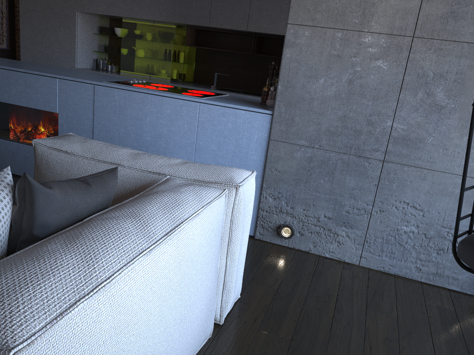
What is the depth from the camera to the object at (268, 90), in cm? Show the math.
Opposite edges: (274, 76), (270, 106)
Physical size parallel to the image plane ≈ 19.9 cm
Apparent size = sqrt((274 - 270)^2 + (106 - 76)^2) = 30 px
Focal length ≈ 410 px
Distance = focal length * physical size / apparent size = 410 * 19.9 / 30 = 272.0 cm
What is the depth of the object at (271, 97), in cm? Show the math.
Opposite edges: (275, 86), (269, 106)
Physical size parallel to the image plane ≈ 13.8 cm
Apparent size = sqrt((275 - 269)^2 + (106 - 86)^2) = 21 px
Distance = focal length * physical size / apparent size = 410 * 13.8 / 21 = 269.4 cm
